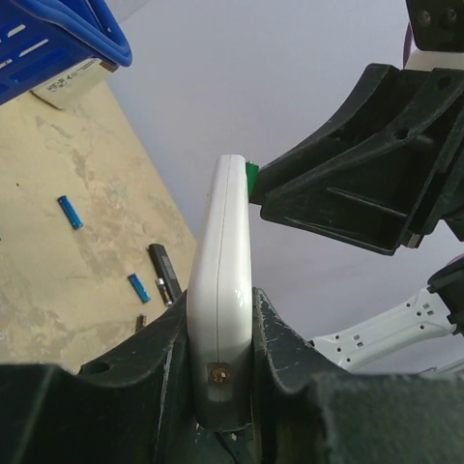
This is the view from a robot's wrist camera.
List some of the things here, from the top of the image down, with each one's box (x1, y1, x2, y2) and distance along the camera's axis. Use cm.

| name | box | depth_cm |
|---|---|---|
| white plastic object | [187, 155, 252, 431] | 9.2 |
| blue battery | [57, 195, 83, 230] | 45.0 |
| blue battery | [128, 274, 151, 304] | 50.5 |

